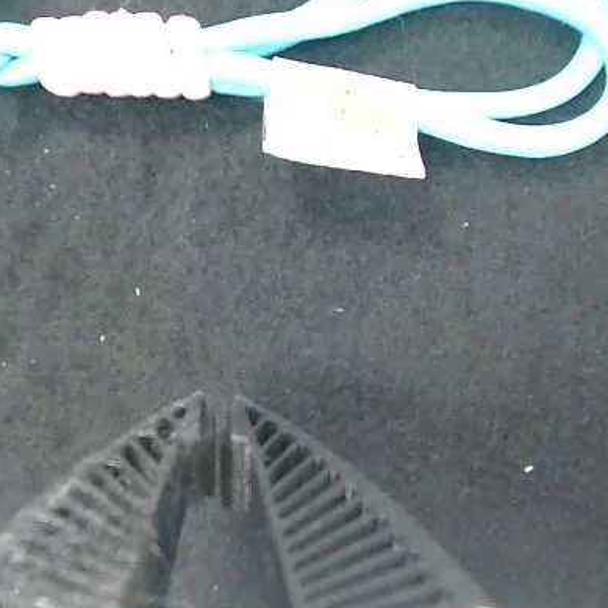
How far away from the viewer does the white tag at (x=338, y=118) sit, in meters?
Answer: Around 0.156 m.
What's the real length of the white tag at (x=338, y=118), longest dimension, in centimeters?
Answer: Somewhere around 3.4 cm.
